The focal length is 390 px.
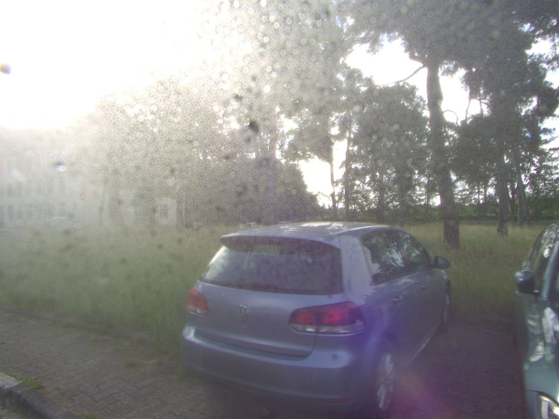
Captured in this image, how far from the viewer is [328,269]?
3011mm

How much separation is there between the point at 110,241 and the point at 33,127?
14.3 metres

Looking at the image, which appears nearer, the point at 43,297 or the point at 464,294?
the point at 464,294

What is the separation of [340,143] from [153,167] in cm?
2171

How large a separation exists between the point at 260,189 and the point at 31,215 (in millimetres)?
50597

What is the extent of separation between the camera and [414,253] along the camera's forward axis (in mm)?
3926

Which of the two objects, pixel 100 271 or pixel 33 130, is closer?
pixel 100 271

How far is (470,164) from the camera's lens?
7.32m

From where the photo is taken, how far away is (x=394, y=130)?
6.69 metres

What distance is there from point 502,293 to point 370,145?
46.6 m

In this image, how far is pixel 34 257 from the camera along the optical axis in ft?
24.6

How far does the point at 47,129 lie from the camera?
20766mm

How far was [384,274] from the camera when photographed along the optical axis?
322cm

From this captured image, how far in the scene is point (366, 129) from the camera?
6.50m

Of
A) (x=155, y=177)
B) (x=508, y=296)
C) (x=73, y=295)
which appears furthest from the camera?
(x=155, y=177)

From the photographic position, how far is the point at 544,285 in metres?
2.85

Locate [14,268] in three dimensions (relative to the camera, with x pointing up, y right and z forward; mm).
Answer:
(-1154, -5362, 8080)

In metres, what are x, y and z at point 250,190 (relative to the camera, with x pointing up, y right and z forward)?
(1.09, -1.69, 23.11)

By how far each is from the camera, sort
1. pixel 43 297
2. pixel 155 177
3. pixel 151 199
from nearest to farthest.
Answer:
pixel 43 297, pixel 155 177, pixel 151 199

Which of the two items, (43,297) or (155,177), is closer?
(43,297)

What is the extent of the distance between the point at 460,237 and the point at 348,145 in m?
39.1

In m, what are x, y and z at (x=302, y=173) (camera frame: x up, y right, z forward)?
(2.08, 1.41, 23.12)

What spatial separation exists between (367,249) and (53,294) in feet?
17.8
